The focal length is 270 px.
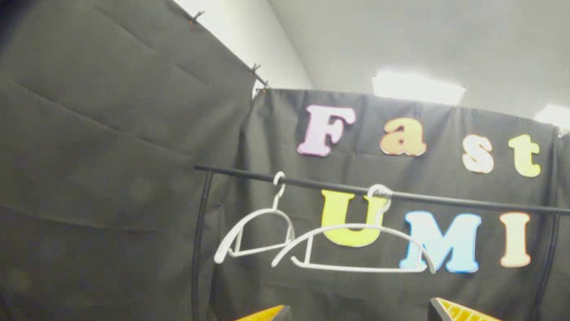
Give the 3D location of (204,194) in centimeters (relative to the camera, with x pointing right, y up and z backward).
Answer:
(-23.6, -10.6, -72.0)

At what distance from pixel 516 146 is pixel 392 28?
1703 mm

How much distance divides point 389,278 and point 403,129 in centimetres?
85.6

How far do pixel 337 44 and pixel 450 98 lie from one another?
1454 mm

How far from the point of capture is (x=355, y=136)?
133.5 cm

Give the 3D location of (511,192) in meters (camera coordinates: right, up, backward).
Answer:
(1.074, -0.168, -0.884)

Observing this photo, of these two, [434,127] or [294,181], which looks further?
[434,127]

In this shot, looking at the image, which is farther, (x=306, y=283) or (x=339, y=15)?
(x=339, y=15)

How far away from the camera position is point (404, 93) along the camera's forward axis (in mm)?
2691

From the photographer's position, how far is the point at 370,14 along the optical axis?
6.186 ft

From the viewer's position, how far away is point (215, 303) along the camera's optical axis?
3.528 feet

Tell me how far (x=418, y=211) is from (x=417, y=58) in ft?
6.812

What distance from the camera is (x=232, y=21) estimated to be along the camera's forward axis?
159.9cm

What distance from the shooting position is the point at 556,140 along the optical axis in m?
0.830

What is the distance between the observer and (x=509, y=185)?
90.3 centimetres

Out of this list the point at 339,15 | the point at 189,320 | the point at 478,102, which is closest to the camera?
the point at 189,320

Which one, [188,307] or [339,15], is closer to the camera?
[188,307]

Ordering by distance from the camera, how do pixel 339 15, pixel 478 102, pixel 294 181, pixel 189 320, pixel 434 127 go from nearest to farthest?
pixel 294 181 < pixel 189 320 < pixel 434 127 < pixel 339 15 < pixel 478 102

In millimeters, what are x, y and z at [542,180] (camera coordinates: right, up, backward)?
(1294, -104, -828)

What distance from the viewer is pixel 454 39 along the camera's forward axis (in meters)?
1.790

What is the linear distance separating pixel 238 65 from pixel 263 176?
1125 mm

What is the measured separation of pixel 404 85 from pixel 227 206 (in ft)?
8.387

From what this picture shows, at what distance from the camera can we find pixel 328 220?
119.4 cm
